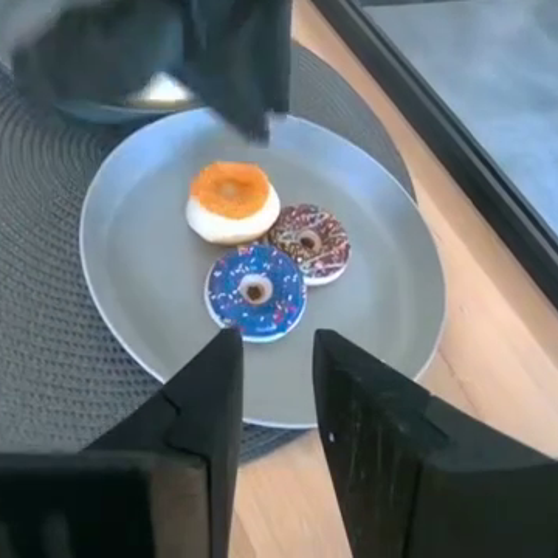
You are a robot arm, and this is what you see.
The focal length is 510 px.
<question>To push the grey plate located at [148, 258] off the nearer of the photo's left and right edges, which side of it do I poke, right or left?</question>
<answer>Right</answer>
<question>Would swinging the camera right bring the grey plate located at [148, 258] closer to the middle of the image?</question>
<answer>No</answer>
